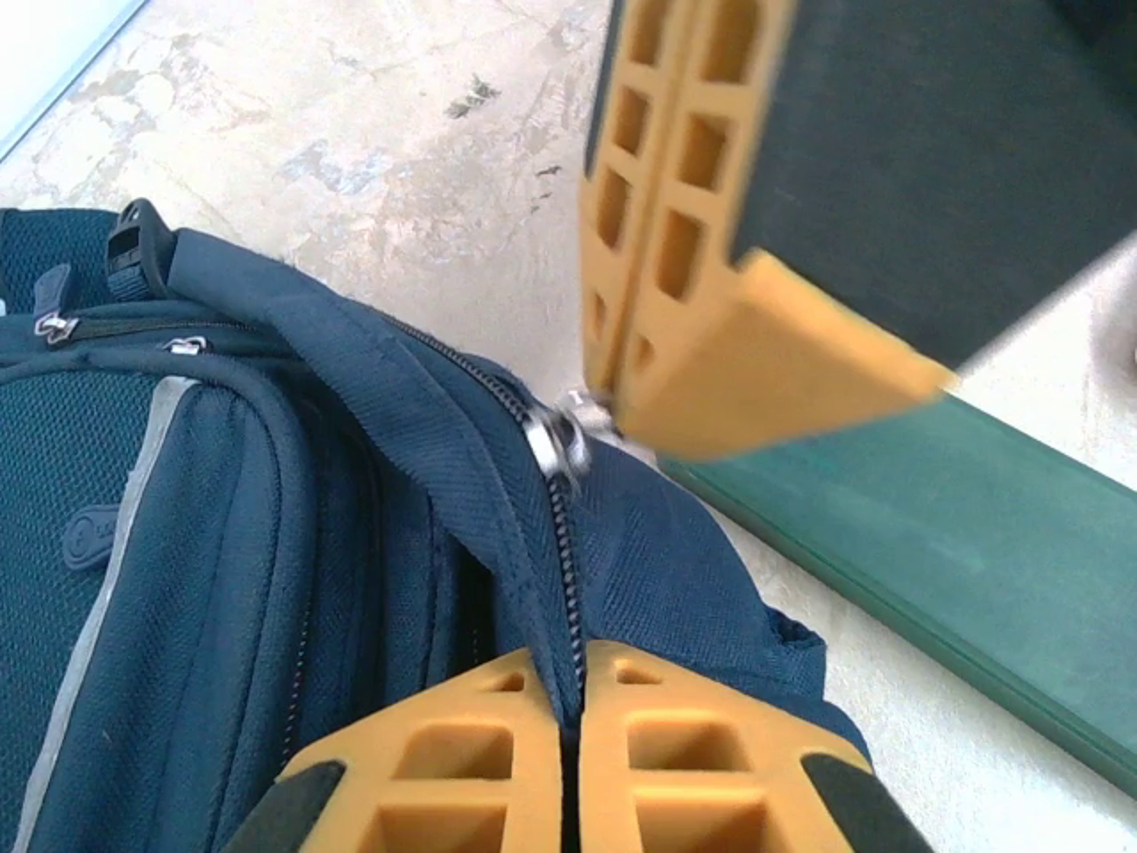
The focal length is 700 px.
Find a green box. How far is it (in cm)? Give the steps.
Location: (924, 551)
Edge pixels: (896, 631), (1030, 438)
Size in the image = √((1030 − 896)² + (631 − 438)²) = 235 px
Physical size ≈ 7.2 cm
Distance = focal length × physical size / size in the image = 700 × 7.2 / 235 = 21.4 cm
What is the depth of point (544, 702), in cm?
7.5
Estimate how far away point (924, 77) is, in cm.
6.0
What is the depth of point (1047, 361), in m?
0.245
